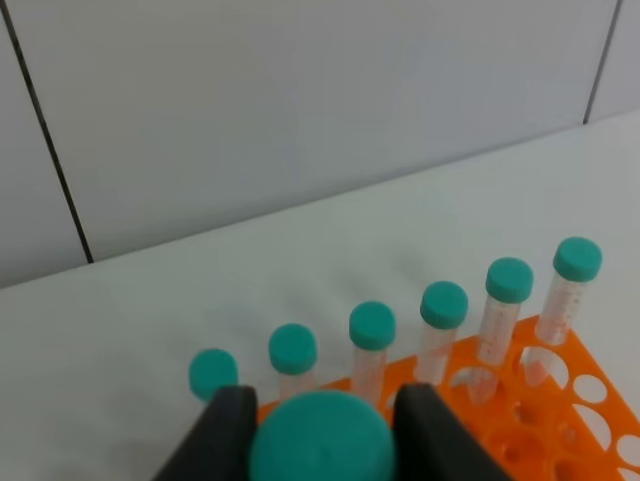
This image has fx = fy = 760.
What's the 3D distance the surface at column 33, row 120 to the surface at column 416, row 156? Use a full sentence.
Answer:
The distance from the surface at column 33, row 120 to the surface at column 416, row 156 is 26.5 cm.
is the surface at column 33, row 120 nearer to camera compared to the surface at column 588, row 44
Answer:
Yes.
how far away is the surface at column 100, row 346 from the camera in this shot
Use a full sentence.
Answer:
The surface at column 100, row 346 has a depth from the camera of 45.0 cm.
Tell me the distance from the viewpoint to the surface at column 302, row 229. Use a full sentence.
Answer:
The distance from the camera to the surface at column 302, row 229 is 51.5 cm.
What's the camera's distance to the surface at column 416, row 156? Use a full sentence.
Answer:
From where the picture was taken, the surface at column 416, row 156 is about 56.1 cm away.
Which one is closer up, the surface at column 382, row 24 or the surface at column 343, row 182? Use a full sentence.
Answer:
Measured from the camera, the closer of the surface at column 382, row 24 and the surface at column 343, row 182 is the surface at column 382, row 24.
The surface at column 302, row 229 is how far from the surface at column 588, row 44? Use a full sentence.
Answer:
Taking depth into account, the surface at column 588, row 44 and the surface at column 302, row 229 are 24.4 cm apart.
